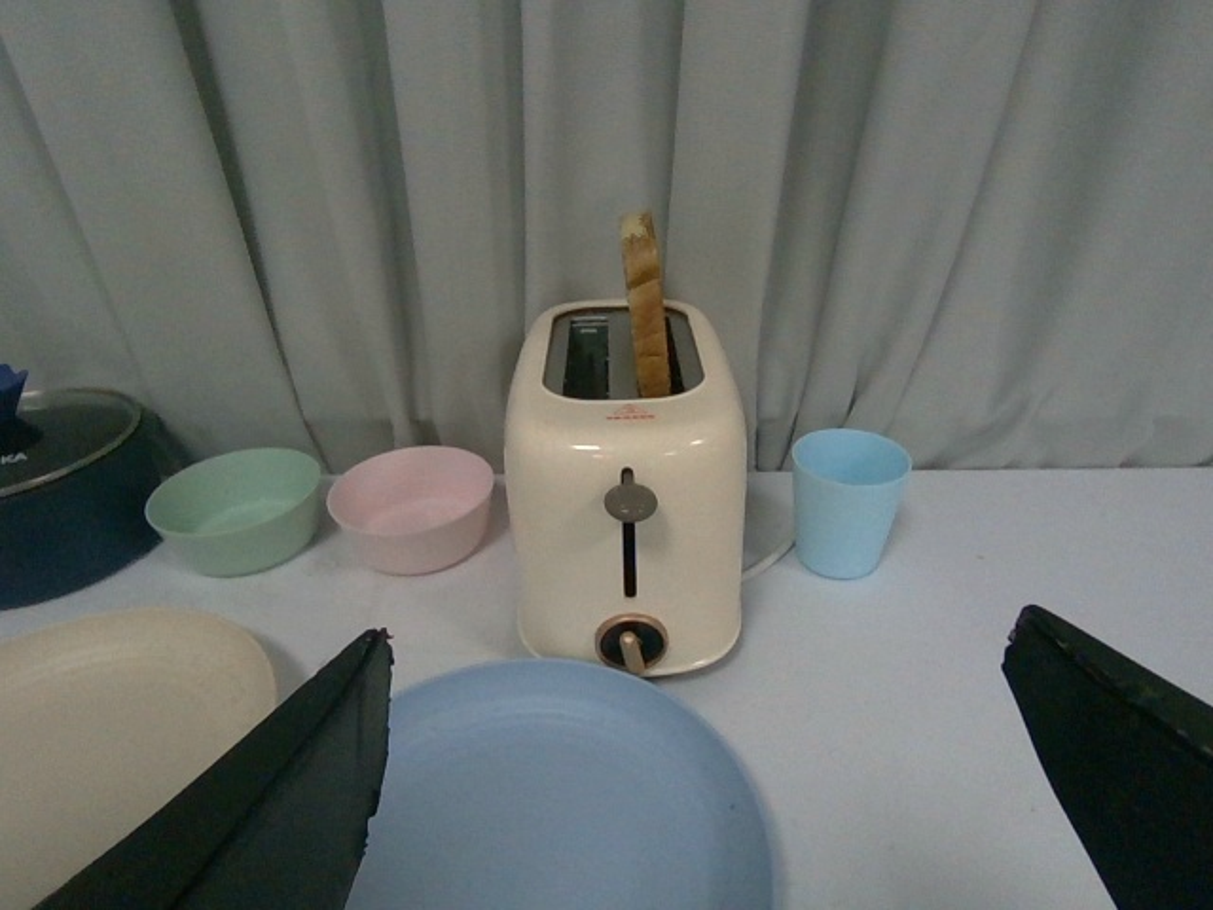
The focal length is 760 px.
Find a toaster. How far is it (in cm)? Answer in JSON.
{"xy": [626, 484], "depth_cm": 35.2}
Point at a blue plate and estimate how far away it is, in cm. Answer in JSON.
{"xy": [550, 782], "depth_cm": 37.1}
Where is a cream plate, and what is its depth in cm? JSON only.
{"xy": [124, 702], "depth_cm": 42.1}
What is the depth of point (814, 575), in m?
0.516
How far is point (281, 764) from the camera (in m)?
0.073
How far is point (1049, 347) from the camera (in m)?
0.553
